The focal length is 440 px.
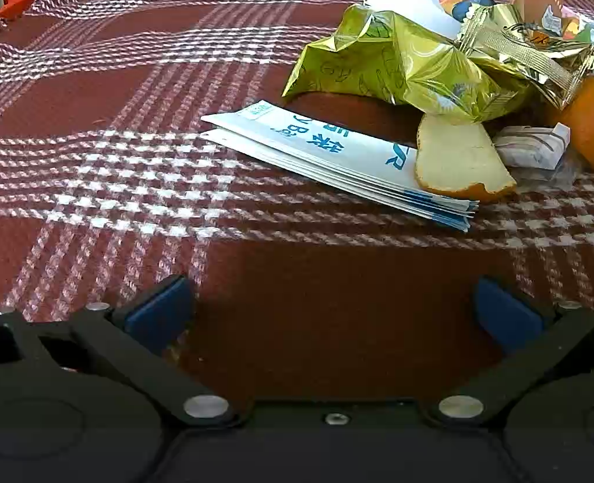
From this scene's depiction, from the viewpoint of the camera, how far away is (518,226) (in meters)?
0.168

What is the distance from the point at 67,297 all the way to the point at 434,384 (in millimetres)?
137

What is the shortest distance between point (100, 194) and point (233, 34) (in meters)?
0.202

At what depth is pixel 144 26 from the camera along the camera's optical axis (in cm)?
36.3

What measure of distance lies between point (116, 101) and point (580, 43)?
275 mm

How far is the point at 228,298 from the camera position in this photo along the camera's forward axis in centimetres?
15.5

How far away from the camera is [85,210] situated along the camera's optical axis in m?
0.187

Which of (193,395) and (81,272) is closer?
(193,395)

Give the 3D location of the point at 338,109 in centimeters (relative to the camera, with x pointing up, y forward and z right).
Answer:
(7.3, 23.3, 2.2)

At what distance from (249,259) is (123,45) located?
0.269 metres

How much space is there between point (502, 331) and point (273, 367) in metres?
0.072

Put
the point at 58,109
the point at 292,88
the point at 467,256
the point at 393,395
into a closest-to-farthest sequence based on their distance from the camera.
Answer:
the point at 393,395, the point at 467,256, the point at 292,88, the point at 58,109

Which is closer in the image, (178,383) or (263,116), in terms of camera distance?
(178,383)

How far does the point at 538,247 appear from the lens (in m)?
0.159

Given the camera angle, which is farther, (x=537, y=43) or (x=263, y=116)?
(x=263, y=116)

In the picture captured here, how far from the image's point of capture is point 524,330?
4.14 inches

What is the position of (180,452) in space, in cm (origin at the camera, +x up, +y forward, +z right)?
(-3.0, 5.4, -1.7)

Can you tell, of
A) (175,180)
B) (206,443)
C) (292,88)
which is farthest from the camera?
(292,88)

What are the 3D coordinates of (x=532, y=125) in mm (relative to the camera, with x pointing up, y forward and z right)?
(55, 189, 118)

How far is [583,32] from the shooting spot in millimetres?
223

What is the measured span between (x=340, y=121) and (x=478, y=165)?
8.2 centimetres

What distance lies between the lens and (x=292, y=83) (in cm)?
22.5

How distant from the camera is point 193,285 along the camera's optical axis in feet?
0.523
